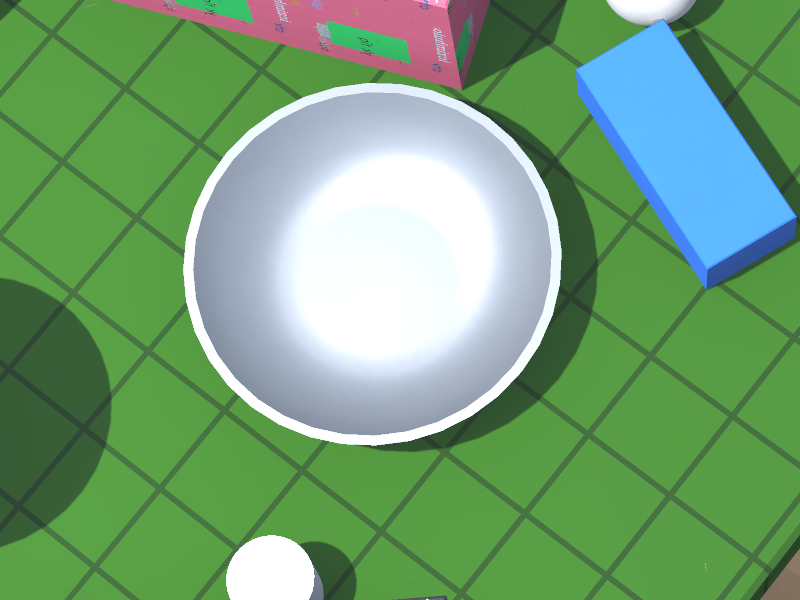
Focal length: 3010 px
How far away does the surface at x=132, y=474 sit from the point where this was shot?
approx. 90.8 centimetres
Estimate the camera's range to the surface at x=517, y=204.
approx. 90.6 centimetres
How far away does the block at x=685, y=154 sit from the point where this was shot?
approx. 89.9 centimetres
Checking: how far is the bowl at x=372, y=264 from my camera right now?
approx. 91.6 centimetres
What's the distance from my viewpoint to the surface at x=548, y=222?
approx. 89.4 centimetres
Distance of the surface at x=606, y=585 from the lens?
approx. 88.6 centimetres
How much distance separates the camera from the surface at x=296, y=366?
approx. 90.6 centimetres
